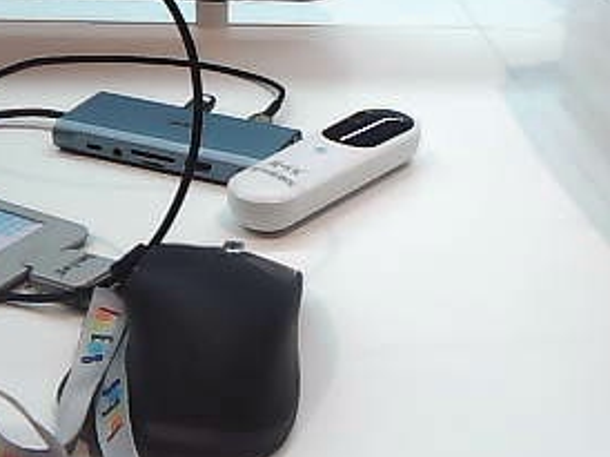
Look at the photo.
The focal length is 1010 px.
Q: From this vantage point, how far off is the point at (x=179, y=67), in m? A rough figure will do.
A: 0.67 metres.
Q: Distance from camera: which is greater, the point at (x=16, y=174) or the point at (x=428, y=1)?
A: The point at (x=428, y=1).
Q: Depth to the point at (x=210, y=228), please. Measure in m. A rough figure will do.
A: 0.48 metres.
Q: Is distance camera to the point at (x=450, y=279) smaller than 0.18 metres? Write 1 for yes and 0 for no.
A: 0
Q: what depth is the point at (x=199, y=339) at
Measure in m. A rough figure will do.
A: 0.34 metres.
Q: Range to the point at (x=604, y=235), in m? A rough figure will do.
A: 0.49 metres.
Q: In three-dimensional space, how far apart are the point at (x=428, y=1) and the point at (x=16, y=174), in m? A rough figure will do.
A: 0.42 metres.
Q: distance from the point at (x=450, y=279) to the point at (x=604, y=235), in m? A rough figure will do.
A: 0.09 metres.
